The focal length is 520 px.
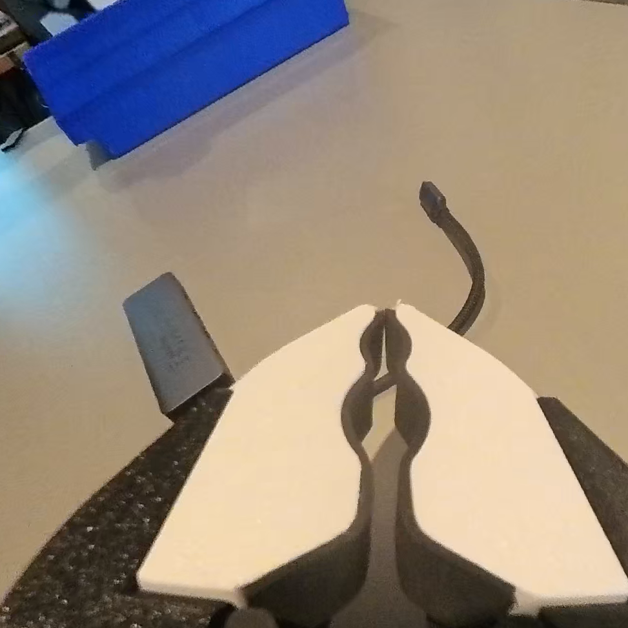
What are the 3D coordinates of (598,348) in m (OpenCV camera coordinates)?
(0.107, 0.013, 0.181)

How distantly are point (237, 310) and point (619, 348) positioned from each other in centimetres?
19.0

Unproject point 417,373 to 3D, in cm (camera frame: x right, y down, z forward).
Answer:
(2.0, 1.1, 9.6)

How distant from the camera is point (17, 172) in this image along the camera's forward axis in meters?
0.62

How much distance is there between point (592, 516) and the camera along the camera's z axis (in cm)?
6.5

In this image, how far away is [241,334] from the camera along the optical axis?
275 mm

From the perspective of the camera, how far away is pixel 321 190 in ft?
1.12

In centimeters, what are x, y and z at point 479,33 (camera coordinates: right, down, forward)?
(13.0, -21.5, 40.0)

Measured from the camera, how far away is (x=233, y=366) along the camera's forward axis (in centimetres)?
26.1

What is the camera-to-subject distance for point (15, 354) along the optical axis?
35.6 centimetres

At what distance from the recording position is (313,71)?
482 mm

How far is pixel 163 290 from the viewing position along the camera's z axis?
1.054 ft

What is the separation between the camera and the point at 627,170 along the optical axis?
23.7cm
